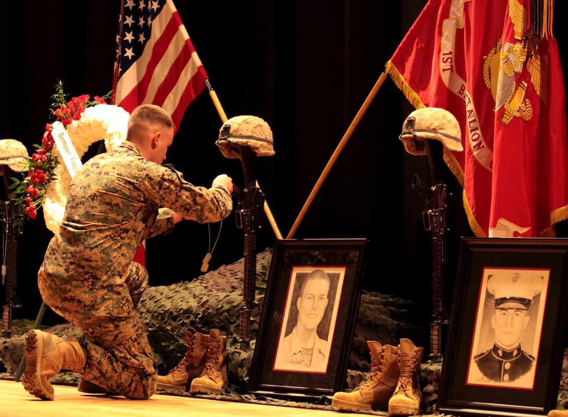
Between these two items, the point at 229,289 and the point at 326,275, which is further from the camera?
the point at 229,289

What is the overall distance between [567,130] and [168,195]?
2016 millimetres

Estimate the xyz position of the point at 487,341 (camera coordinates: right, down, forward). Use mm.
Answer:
(682, 445, 5517)

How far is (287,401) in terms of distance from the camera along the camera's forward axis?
623 centimetres

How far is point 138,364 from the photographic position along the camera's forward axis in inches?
246

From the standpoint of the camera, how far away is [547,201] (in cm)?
670

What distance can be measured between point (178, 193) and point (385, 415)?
1.17 metres

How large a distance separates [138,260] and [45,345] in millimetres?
3364

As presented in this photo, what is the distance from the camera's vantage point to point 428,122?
6.19 m

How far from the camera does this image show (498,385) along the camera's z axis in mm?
5345

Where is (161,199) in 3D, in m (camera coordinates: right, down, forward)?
(-0.46, -0.03, 6.15)

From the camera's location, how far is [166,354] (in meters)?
7.54

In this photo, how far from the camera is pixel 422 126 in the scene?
20.3 feet

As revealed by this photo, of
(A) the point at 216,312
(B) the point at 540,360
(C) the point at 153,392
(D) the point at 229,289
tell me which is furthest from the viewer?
(D) the point at 229,289

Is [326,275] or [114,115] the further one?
[114,115]

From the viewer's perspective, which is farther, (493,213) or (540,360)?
(493,213)

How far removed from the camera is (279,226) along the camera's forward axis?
1023 centimetres

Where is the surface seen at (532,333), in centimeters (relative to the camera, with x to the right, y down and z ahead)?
(81, 41, 540)

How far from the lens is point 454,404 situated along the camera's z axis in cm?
544

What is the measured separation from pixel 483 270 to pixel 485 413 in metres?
0.64

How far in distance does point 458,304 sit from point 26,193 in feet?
12.2

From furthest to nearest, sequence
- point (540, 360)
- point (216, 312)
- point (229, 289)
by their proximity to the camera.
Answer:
point (229, 289), point (216, 312), point (540, 360)

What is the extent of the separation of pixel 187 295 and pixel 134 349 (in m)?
1.89
